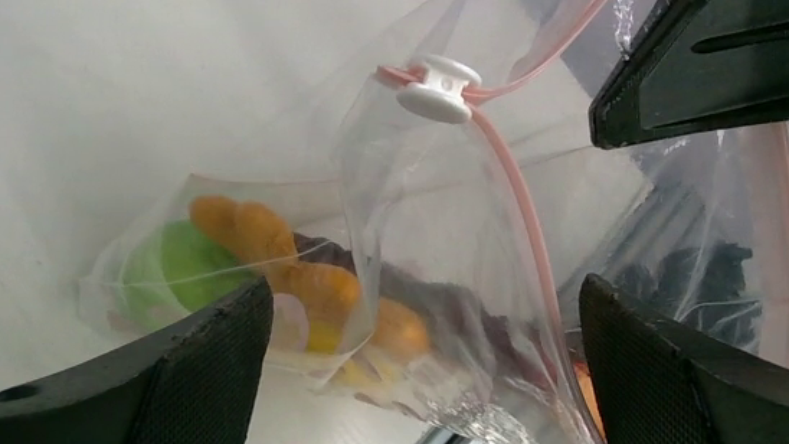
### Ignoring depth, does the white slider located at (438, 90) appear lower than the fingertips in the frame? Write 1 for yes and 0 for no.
0.

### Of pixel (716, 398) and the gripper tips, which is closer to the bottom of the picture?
Pixel (716, 398).

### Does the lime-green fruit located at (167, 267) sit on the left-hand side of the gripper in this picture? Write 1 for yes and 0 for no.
1

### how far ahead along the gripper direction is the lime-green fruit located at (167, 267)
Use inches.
Roughly 4.5 inches.

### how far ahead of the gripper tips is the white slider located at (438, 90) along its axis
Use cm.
Roughly 3.0 centimetres.

